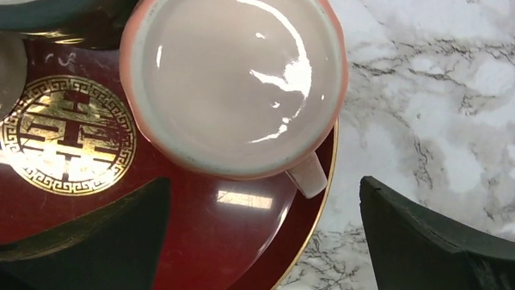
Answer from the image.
- Could you estimate how far the pink mug located at (234,62) is from the fingertips of the gripper?
(1) 6.0cm
(2) 12.4cm
- (1) 6.0cm
